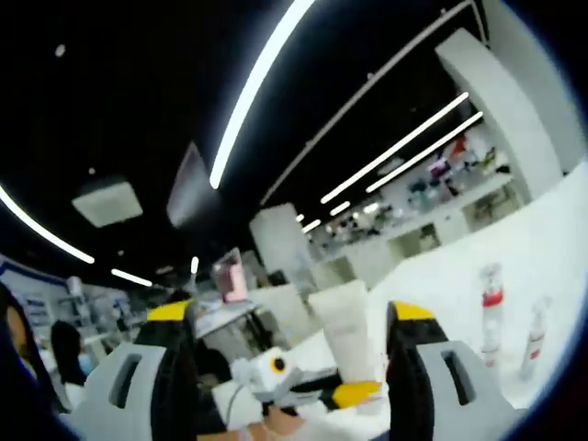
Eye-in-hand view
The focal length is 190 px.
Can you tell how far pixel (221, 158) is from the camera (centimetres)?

It's about 225.4 centimetres away.

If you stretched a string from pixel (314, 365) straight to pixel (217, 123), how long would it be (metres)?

Straight line: 2.544 metres.

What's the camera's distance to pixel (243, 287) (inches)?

It's 29.0 inches away.

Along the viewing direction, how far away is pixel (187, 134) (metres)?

Its depth is about 2.049 metres.

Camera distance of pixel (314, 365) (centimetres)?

I'd say 42.9 centimetres.

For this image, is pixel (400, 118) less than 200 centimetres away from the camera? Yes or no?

no

